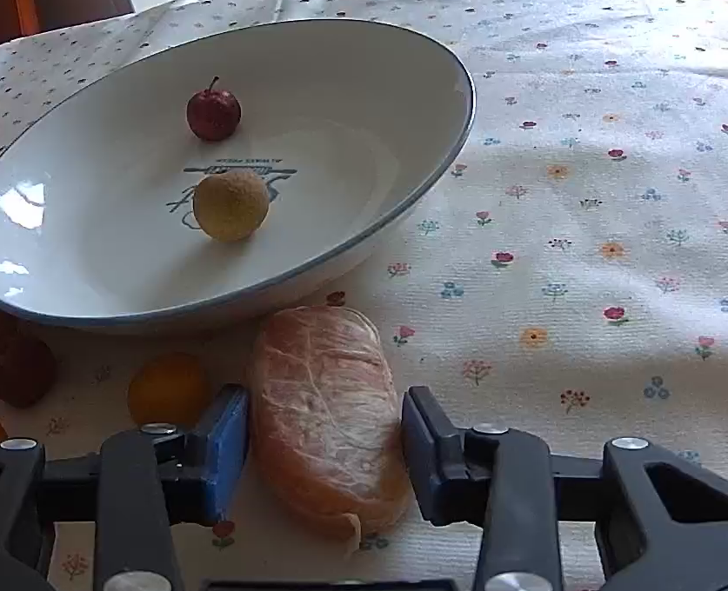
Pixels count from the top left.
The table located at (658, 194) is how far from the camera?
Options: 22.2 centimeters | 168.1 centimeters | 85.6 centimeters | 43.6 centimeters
22.2 centimeters
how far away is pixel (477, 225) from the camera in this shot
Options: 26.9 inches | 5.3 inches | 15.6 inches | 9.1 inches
9.1 inches
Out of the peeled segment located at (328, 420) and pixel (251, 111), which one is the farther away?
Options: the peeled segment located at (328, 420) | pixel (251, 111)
pixel (251, 111)
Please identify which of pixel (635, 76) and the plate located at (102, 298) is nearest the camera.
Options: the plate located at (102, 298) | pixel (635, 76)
the plate located at (102, 298)
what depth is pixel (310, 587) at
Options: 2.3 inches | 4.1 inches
2.3 inches
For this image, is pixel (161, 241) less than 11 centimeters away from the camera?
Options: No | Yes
No
